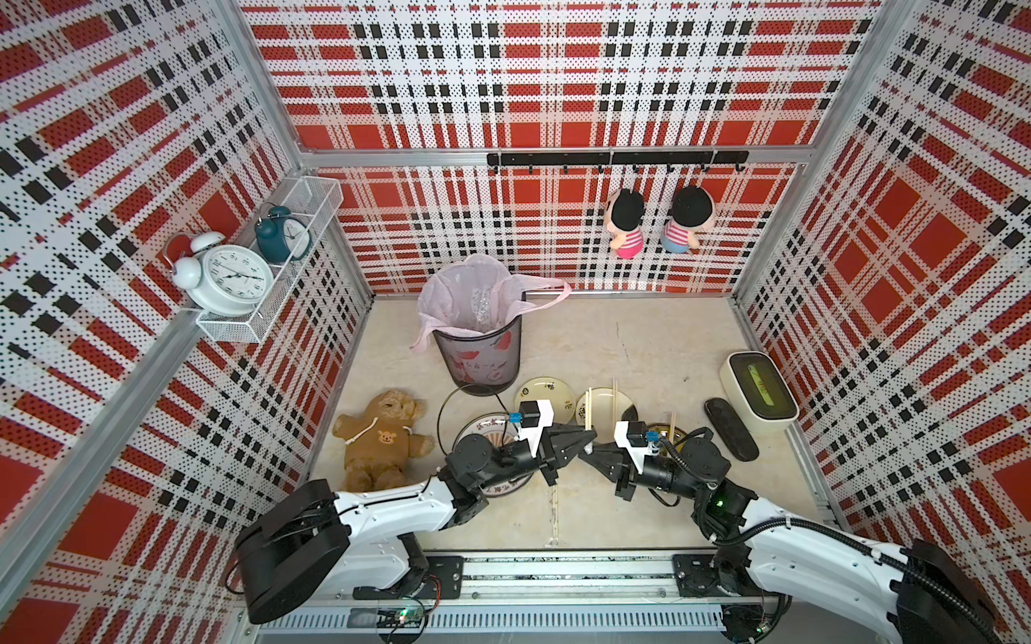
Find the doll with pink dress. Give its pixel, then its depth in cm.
(624, 213), 97.1 cm
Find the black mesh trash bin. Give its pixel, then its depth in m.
(488, 363), 0.896 m
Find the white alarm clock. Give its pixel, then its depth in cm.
(219, 279), 62.3 cm
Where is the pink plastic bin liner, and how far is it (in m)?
(470, 295), 0.977 m
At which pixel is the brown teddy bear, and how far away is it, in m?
(382, 439), 0.852 m
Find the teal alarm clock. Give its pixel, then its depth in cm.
(281, 237), 72.4 cm
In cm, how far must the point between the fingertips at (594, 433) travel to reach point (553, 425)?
7.0
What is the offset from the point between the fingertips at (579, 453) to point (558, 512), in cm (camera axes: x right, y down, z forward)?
-3.1, 16.3, 12.6
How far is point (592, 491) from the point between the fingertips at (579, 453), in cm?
21.2
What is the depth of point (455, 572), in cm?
75.2
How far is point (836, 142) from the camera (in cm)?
87.2
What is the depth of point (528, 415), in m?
0.569
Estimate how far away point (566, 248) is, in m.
1.168
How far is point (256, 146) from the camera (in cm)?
80.1
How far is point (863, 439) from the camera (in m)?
0.814
